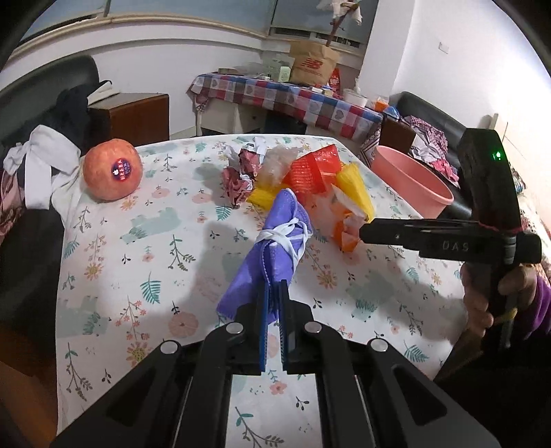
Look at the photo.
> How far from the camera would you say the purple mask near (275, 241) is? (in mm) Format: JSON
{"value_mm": 136}
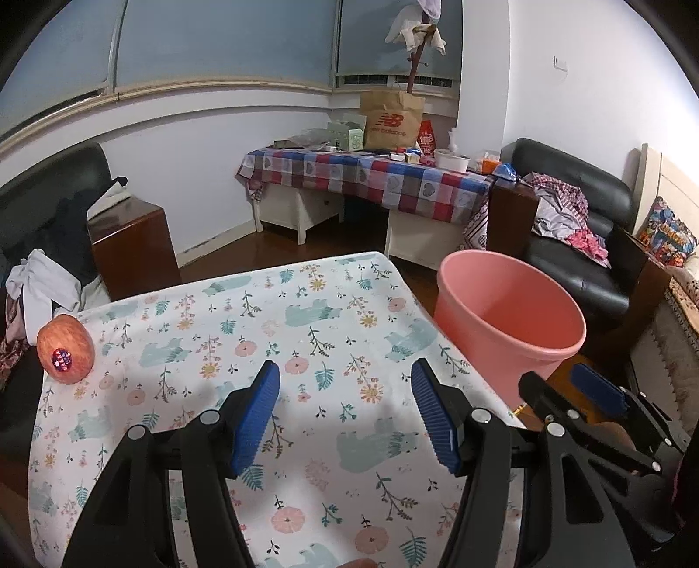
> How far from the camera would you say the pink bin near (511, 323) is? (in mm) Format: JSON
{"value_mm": 402}
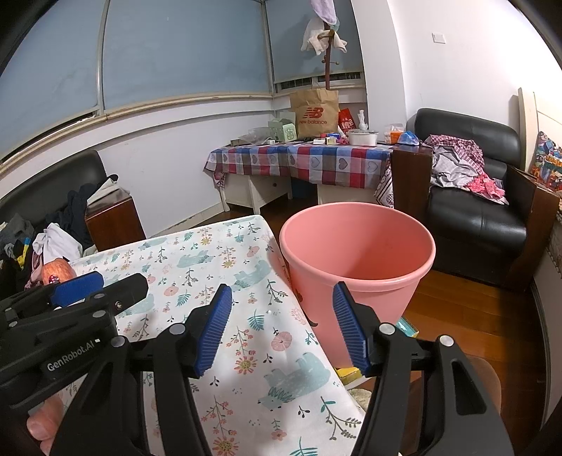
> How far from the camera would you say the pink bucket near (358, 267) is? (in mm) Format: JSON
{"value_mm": 417}
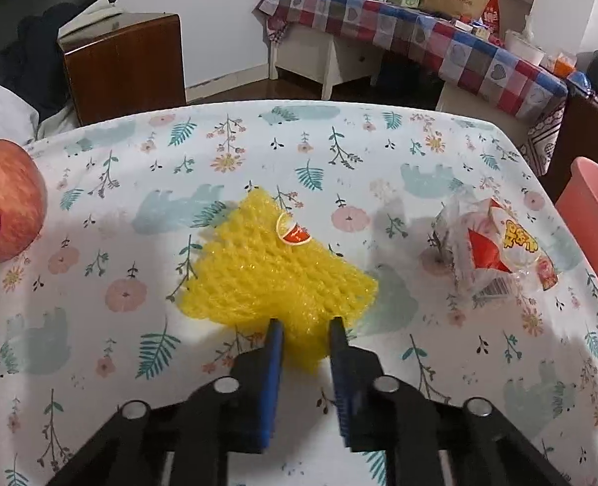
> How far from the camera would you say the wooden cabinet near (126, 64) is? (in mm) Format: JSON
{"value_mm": 326}
